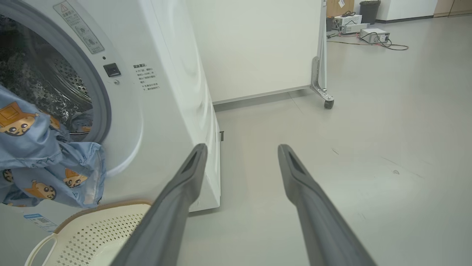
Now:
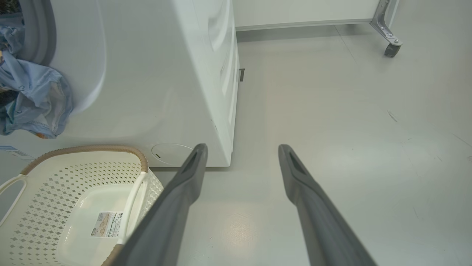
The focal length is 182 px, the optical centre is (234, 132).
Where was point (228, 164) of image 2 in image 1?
[218, 205]
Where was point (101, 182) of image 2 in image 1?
[114, 237]
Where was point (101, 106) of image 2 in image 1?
[130, 170]
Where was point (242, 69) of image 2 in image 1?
[221, 132]
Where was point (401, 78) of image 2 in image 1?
[338, 123]
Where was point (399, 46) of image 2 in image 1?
[332, 101]
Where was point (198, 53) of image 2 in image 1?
[193, 132]
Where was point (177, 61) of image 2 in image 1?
[182, 138]
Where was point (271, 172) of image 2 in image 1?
[253, 207]
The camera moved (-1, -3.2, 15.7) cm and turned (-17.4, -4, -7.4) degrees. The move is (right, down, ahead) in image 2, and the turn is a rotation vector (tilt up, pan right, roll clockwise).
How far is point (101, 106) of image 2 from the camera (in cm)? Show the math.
Same point in image 1: (130, 170)
Lens distortion: small
Corrected for the turn = (130, 170) rotated by (17.4, 4, 7.4) degrees = (146, 102)
Shift in x = 146 - 101 = 45 px
Pixels from centre = 146 - 234 = -88 px
Depth = (focal length * move right - pixels from centre * move ahead) / shift = (182 * (-1) - (-88) * 15.7) / 45 = (-182 - (-1381.6)) / 45 = 1199.6 / 45 = 26.7 cm
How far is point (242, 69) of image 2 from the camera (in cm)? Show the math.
Same point in image 1: (221, 132)
Lens distortion: small
Corrected for the turn = (221, 132) rotated by (17.4, 4, 7.4) degrees = (237, 74)
Shift in x = 237 - 242 = -5 px, too small to triangulate
Depth ≈ 67.2 cm
